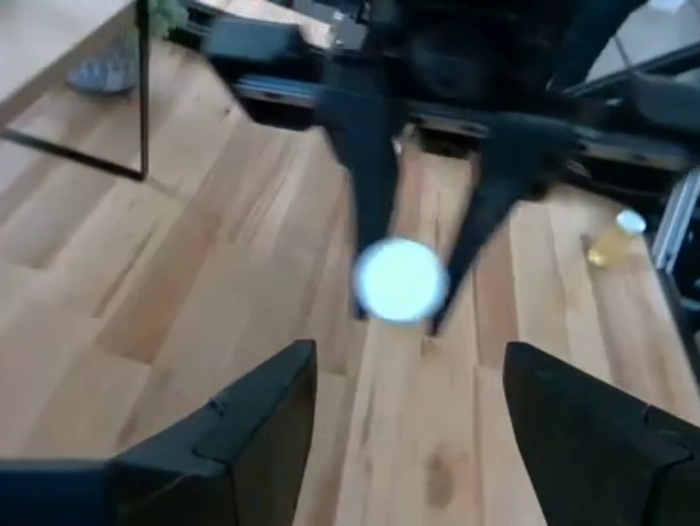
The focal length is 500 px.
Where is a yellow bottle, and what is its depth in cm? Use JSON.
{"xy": [607, 251], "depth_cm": 51.4}
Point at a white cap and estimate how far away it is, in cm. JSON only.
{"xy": [399, 272], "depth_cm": 15.8}
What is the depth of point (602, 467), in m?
0.071
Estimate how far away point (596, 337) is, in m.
0.452
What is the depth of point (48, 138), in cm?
40.1
